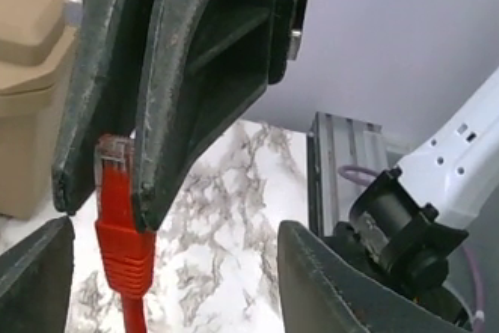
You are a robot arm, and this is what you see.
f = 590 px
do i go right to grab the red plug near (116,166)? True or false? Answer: false
